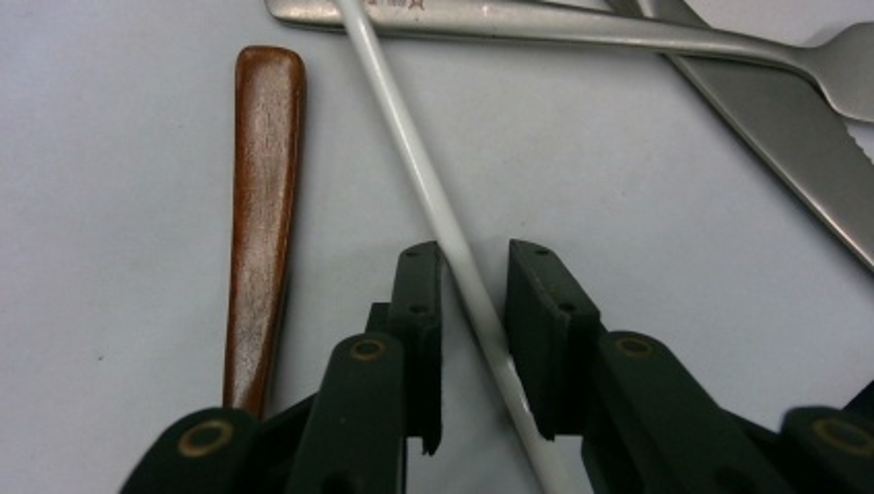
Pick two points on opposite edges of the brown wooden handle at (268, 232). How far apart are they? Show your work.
True size ≈ 1.3 cm
Endpoints: (233, 231), (289, 233)
Size in pixels = √((289 − 233)² + (233 − 231)²) = 56 px
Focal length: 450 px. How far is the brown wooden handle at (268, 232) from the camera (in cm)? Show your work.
Depth = focal length × true size ÷ size in pixels = 450 × 1.3 ÷ 56 = 10.4 cm
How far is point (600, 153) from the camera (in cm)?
11.1
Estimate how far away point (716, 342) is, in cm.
11.2
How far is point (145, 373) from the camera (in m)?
0.110
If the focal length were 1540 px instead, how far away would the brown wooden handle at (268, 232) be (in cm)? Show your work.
Depth = focal length × true size ÷ size in pixels = 1540 × 1.3 ÷ 56 = 35.8 cm
